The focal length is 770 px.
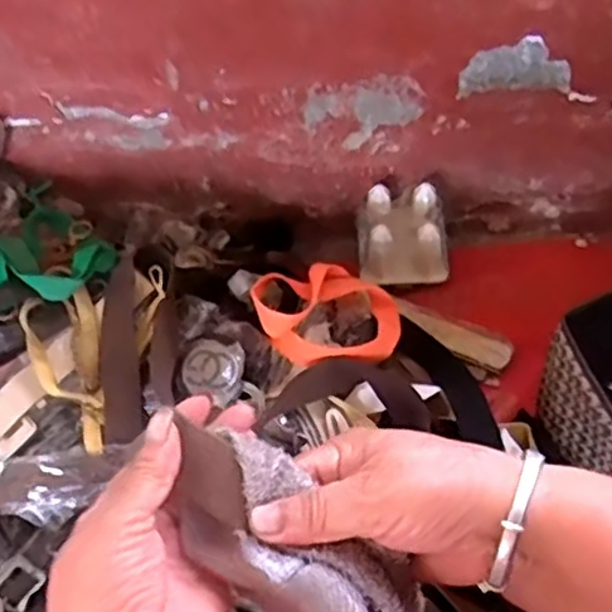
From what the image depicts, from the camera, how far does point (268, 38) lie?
0.914 m

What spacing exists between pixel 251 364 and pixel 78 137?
40.9cm

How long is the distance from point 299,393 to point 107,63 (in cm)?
46.4

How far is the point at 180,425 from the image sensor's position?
35.1 cm

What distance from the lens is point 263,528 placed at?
0.323m

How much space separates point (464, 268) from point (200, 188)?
389 millimetres

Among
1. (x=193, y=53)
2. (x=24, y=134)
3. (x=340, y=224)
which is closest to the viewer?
(x=193, y=53)

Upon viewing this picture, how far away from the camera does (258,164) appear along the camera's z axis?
105.2cm

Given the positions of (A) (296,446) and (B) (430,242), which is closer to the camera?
(A) (296,446)

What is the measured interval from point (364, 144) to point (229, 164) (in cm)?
18.6

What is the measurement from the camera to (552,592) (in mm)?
314

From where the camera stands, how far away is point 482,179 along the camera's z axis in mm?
1068

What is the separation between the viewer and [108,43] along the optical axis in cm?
90.6

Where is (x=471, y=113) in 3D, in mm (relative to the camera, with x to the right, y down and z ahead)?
(212, -246, 978)

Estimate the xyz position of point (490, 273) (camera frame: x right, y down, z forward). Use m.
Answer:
(0.263, -0.046, 1.084)

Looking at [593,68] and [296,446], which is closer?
[296,446]

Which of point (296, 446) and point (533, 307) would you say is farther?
point (533, 307)

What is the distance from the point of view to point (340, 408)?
796 mm

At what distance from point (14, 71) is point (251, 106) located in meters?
0.289

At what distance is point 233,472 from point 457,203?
83.2cm

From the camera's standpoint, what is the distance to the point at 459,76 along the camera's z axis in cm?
94.0

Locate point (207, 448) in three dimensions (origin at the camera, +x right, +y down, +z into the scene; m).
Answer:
(-0.044, 0.064, 0.345)

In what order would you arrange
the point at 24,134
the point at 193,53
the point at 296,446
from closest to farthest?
the point at 296,446
the point at 193,53
the point at 24,134
